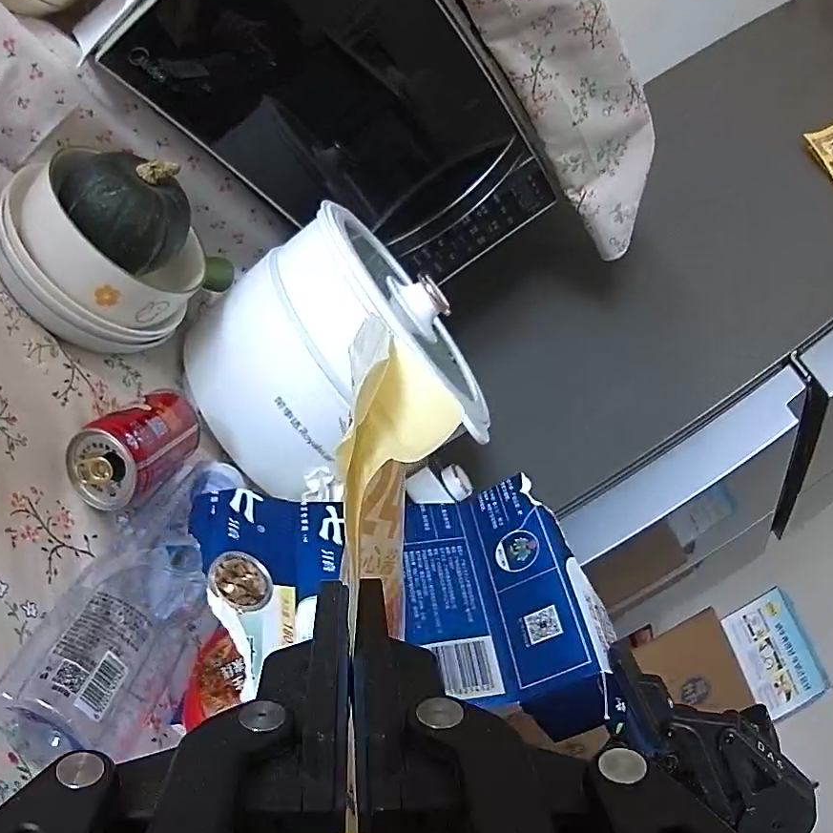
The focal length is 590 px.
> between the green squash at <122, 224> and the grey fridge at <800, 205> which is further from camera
That would be the grey fridge.
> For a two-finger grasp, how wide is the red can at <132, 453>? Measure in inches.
2.0in, roughly.
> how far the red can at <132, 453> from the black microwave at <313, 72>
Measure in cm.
About 35.9cm apart.
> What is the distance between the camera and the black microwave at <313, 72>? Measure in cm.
About 42.7cm from the camera.
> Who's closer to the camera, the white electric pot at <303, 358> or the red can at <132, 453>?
The red can is closest.
